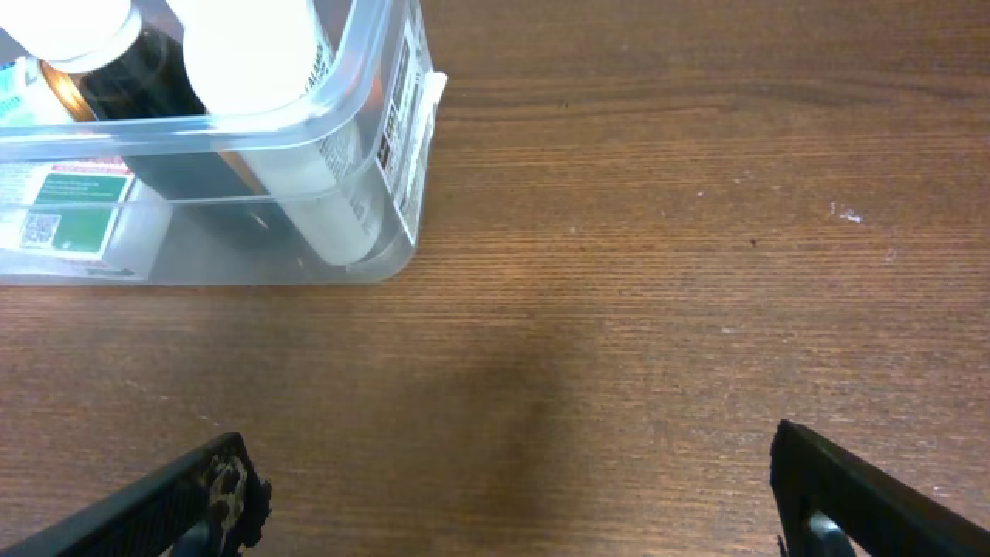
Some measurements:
end effector approach offset of the container located at column 362, row 109:
6.3 centimetres.
lateral correction for the white bottle located at column 256, row 45:
Left.
left-right and up-down from the tool axis to the container located at column 362, row 109:
3.3 centimetres left, then 5.7 centimetres up.
end effector approach offset of the white cap located at column 78, row 33:
7.4 centimetres.
the white cap located at column 78, row 33 vertical misalignment, end effector frame:
7.5 centimetres up.
TCP lateral offset to the white cap located at column 78, row 33:
11.0 centimetres left.
TCP advance needed to reach the white bottle located at column 256, row 45:
6.9 centimetres.
